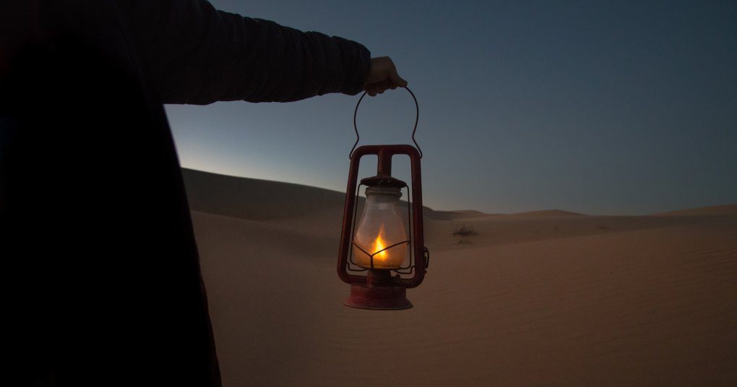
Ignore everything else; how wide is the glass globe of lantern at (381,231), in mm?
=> ~87mm
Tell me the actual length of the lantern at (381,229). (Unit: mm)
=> ~380mm
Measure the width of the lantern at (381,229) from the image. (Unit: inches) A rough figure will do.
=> ~5in
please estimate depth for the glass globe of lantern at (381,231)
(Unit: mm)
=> ~915mm
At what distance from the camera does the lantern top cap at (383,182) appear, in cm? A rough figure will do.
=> ~94cm
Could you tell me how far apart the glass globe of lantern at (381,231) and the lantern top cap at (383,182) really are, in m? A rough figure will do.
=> ~0.09m
